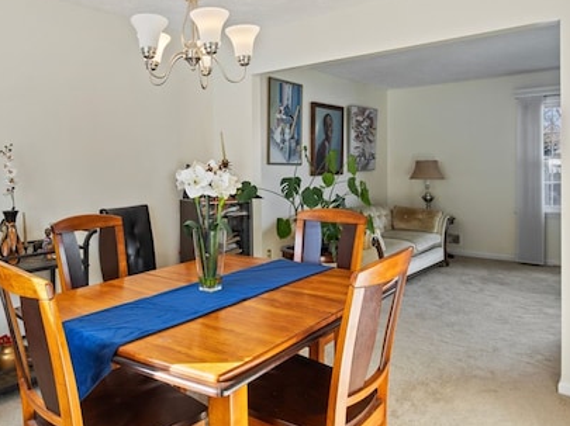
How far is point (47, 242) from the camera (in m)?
2.875
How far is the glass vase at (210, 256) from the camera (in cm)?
199.6
